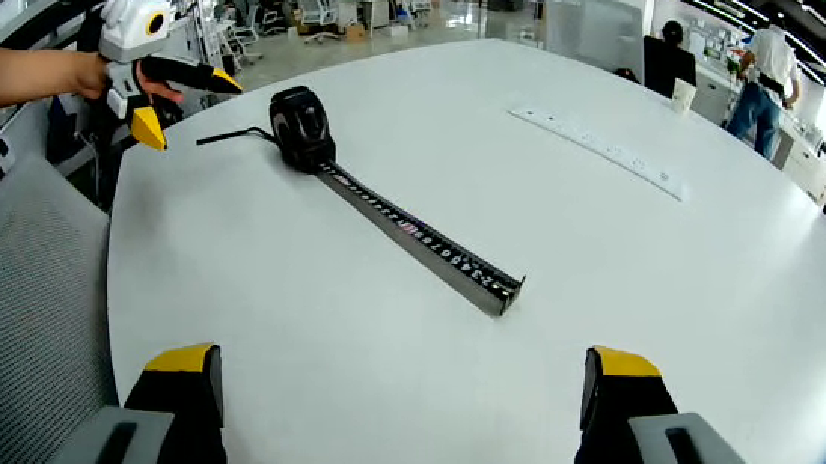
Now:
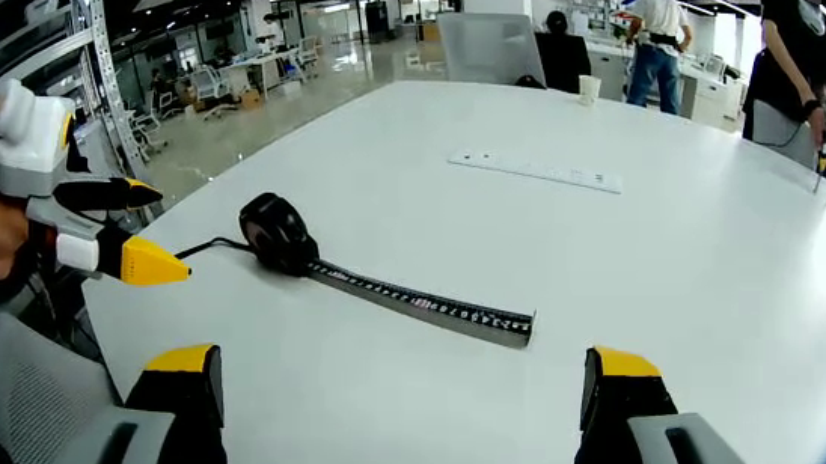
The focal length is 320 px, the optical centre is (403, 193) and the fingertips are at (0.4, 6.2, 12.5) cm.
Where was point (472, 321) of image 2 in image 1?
[451, 264]
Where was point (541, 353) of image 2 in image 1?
[515, 330]
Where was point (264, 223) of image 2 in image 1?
[287, 112]
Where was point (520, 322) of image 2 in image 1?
[503, 284]
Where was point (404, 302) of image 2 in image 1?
[392, 221]
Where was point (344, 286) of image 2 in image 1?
[344, 192]
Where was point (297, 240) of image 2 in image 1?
[314, 135]
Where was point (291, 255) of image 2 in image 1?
[305, 150]
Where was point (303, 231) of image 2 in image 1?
[323, 128]
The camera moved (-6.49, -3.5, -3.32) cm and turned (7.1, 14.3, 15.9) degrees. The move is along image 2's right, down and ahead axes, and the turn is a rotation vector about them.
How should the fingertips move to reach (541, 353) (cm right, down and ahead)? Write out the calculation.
Match in image 1: (515, 330)
Lens distortion: too large to triangulate
Depth by eye ≈ 23.0 cm
Right of the camera ≈ 11.8 cm
Down from the camera ≈ 13.6 cm
Offset = (right, down, depth) − fingertips = (11.8, 13.6, 23.0) − (0.4, 6.2, 12.5) = (11.4, 7.4, 10.5) cm
Is that point where the fingertips would close? no
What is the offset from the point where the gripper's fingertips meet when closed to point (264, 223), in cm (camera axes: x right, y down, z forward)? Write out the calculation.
Match in image 1: (287, 112)
Lens distortion: small
Corrected for the turn = (287, 112) rotated by (-7.1, -14.3, -15.9) degrees = (174, 195)
Disparity in x = 174 − 264 = -90 px
Pixels from centre = 174 − 403 = -229 px
Depth = (focal length × move right − pixels from centre × move ahead) ÷ disparity = (320 × (-6.49) − (-229) × (-3.32)) ÷ (-90) = (-2076.8 − 760.28) ÷ (-90) = -2837.08 ÷ (-90) = 31.5 cm
Right of the camera ≈ -14.8 cm
Down from the camera ≈ 3.2 cm
Offset = (right, down, depth) − fingertips = (-14.8, 3.2, 31.5) − (0.4, 6.2, 12.5) = (-15.2, -3.0, 19.0) cm
Is that point where the fingertips would close? no
